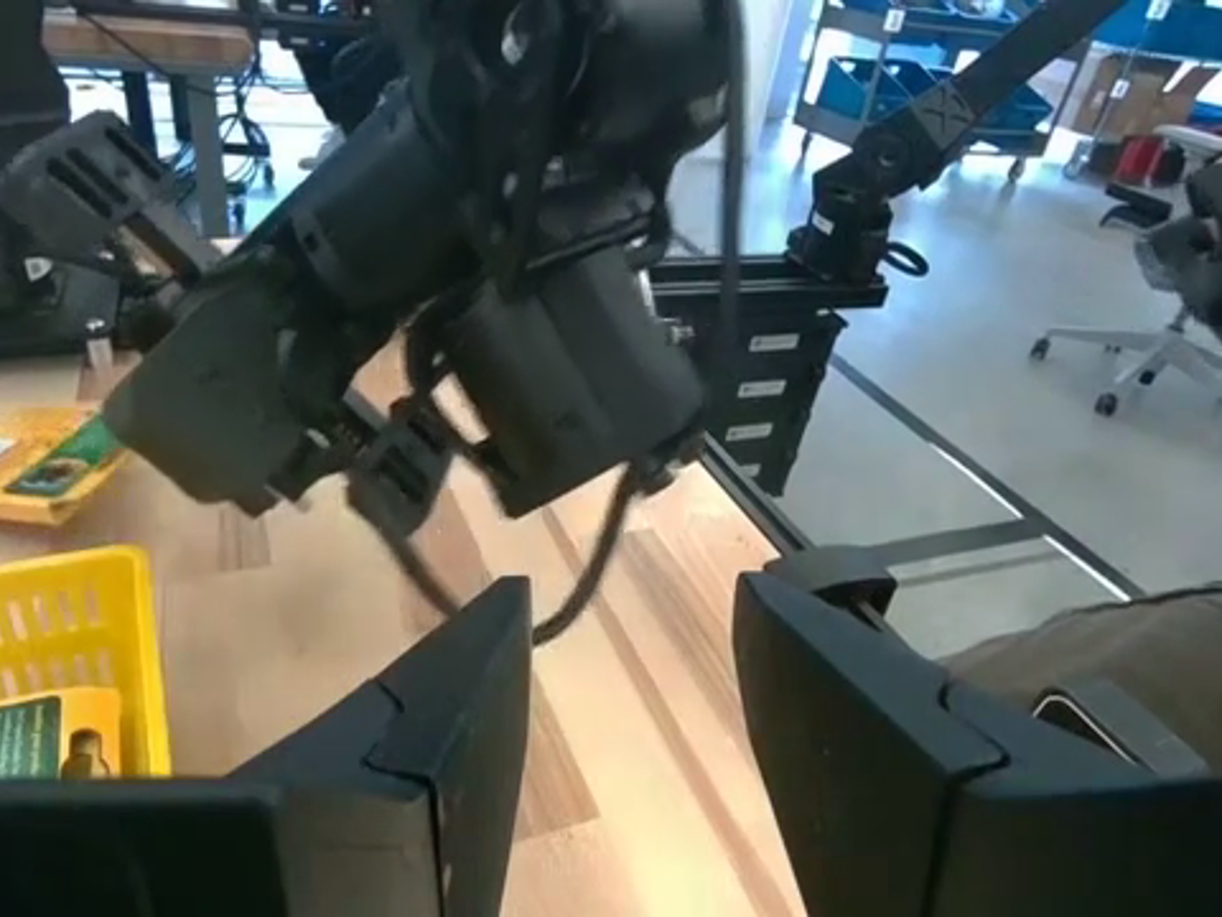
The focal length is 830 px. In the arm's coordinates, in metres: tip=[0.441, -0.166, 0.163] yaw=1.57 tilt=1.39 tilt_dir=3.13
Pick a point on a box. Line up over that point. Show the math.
Box: at (16, 472)
Going straight down, the gripper lands: below the picture
Error right in the picture: about -0.247 m
Error up in the picture: about 0.231 m
Picture right, in the arm's axes = (cos(yaw), sin(yaw)) = (cos(1.57), sin(1.57)) = (0.001, 1.000)
Picture up, in the arm's axes = (-sin(yaw), cos(yaw)) = (-1.000, 0.001)
Move = error right * picture right + error up * picture up = -0.247 * (0.001, 1.000) + 0.231 * (-1.000, 0.001) = (-0.231, -0.247) m
New position = tip + move = (0.441, -0.166) + (-0.231, -0.247) = (0.210, -0.413) m
Distance to move = sqrt((-0.231)^2 + (-0.247)^2) = 0.338 m
Lined up before moving (within 0.02 m)? 0.338 >= 0.02, so no
